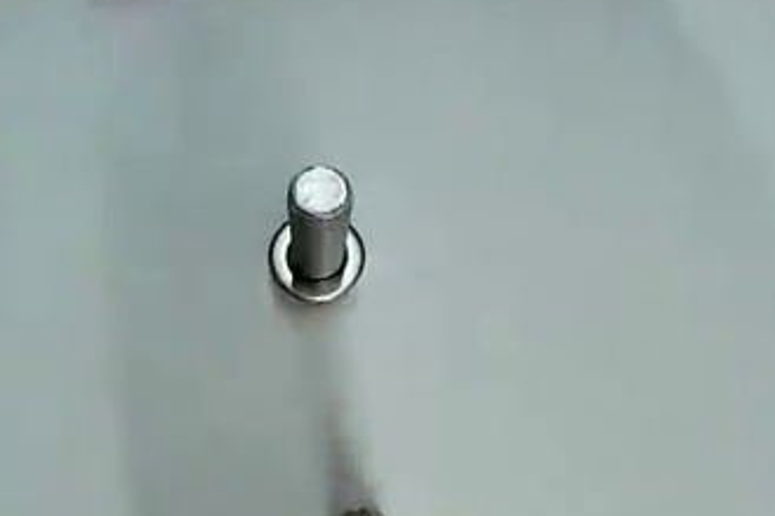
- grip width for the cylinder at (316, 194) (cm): 1.8
